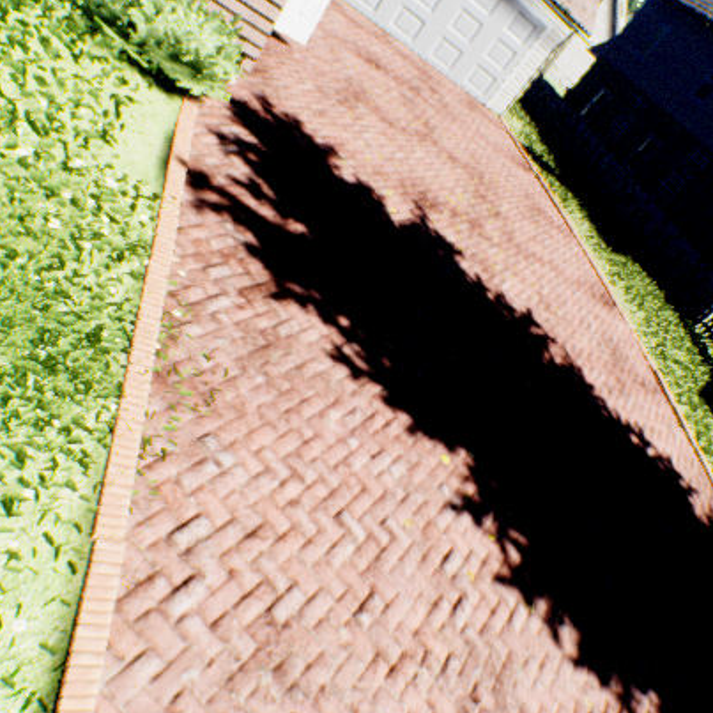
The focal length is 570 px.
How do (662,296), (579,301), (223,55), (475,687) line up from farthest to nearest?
1. (662,296)
2. (579,301)
3. (223,55)
4. (475,687)

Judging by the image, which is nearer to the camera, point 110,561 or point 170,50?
point 110,561

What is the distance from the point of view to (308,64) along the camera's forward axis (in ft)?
34.5

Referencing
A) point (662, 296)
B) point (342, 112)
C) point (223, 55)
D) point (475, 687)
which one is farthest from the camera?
point (662, 296)

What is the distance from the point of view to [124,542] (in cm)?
389

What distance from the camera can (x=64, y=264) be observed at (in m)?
4.78

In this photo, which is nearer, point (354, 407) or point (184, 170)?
point (354, 407)

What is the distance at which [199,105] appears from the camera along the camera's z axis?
7.15 meters

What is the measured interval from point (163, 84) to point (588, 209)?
1383 centimetres

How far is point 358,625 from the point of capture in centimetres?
454

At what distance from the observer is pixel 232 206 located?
21.3 ft

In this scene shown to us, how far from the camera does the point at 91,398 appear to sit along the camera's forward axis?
14.2ft

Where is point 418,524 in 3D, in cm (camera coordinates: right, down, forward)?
(61, 159, 544)

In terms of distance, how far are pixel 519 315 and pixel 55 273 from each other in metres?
6.80

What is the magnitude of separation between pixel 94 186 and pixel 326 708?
4.76m

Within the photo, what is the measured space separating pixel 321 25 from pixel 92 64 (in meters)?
8.60

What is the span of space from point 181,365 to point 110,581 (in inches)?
70.1

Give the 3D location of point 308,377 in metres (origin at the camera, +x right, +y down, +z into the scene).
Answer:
(-0.45, 0.20, 5.66)

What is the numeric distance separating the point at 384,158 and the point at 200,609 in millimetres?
8005

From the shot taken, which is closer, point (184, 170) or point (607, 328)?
point (184, 170)

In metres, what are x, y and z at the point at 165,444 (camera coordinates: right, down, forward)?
(-1.42, 0.66, 4.45)

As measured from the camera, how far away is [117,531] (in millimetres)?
3893

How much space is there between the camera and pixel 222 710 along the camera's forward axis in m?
3.72
